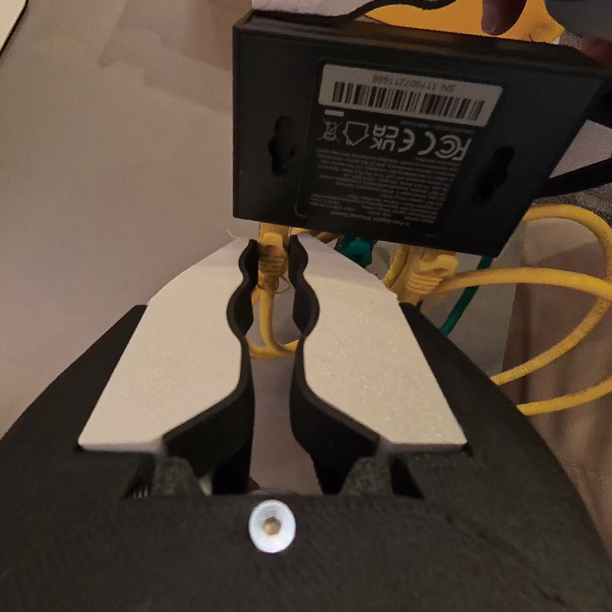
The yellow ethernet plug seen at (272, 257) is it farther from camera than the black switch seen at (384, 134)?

Yes

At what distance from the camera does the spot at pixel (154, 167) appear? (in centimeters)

24.7 cm

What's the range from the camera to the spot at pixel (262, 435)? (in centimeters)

24.8 cm

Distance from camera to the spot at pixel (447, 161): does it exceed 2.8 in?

Yes

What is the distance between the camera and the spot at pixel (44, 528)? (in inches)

2.1 in

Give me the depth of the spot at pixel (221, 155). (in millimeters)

257 mm

